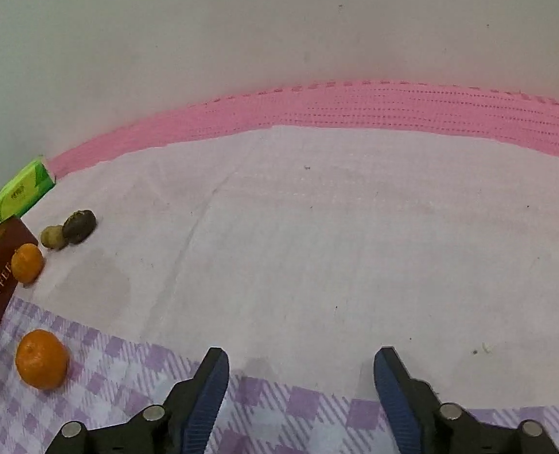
- the spot at pixel (288, 26) depth from viewpoint: 36 cm
- depth reading for the spot at pixel (336, 107): 33 cm
- more distant of the spot at pixel (113, 158) / the spot at pixel (213, 344): the spot at pixel (113, 158)
- the spot at pixel (475, 328) depth: 11 cm
- the spot at pixel (278, 315) camera range: 14 cm
- the spot at pixel (538, 201) distance from lens: 16 cm
